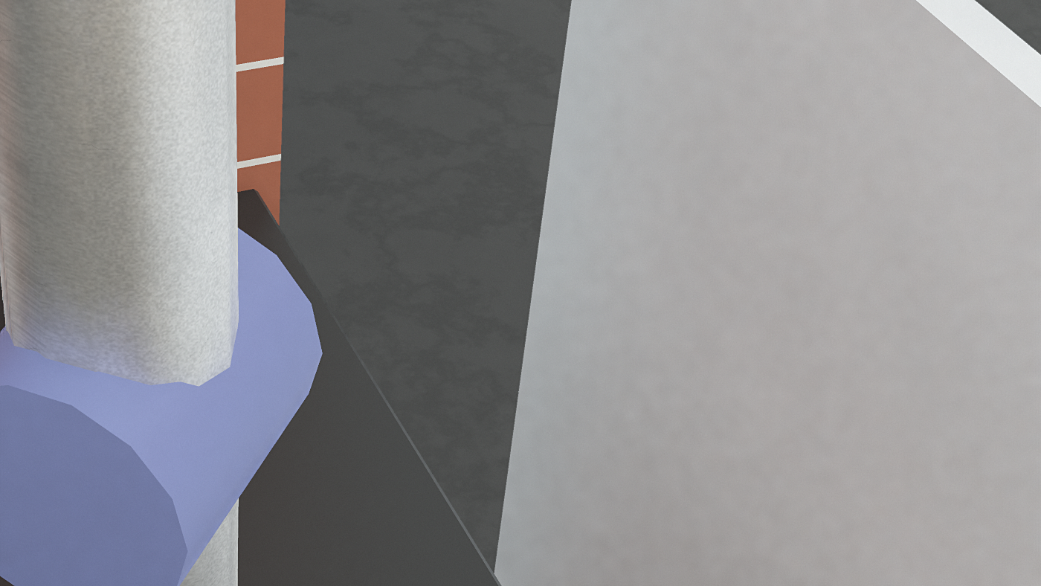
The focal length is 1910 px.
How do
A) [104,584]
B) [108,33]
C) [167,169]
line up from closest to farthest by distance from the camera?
1. [108,33]
2. [167,169]
3. [104,584]

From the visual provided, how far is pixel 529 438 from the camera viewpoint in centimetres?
100.6

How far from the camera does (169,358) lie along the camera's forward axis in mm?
414

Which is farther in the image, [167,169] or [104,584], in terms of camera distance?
[104,584]

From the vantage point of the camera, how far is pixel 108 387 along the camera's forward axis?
0.41 m

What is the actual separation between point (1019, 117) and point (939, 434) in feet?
0.42

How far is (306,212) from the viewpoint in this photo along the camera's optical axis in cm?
233.6

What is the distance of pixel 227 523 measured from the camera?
464 mm

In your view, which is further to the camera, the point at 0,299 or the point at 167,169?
the point at 0,299

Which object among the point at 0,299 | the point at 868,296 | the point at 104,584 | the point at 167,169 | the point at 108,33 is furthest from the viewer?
the point at 0,299

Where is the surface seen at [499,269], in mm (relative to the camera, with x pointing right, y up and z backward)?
(-25, 28, -2287)

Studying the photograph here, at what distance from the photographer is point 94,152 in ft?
1.23

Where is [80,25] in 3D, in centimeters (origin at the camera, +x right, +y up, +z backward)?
(-8.2, 5.0, -35.7)

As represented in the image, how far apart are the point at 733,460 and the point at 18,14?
0.51 m

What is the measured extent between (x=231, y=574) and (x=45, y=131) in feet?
0.49

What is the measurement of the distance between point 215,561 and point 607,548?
1.637 ft

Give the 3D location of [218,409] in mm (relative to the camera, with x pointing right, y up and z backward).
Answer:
(-68, -26, -428)

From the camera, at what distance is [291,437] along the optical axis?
0.70 metres

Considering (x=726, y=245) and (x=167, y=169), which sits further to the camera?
(x=726, y=245)

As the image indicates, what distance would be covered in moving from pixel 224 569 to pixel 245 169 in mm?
358

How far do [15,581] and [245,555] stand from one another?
0.21 meters

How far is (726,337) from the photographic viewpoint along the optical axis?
796 millimetres

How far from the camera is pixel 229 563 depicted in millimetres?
475
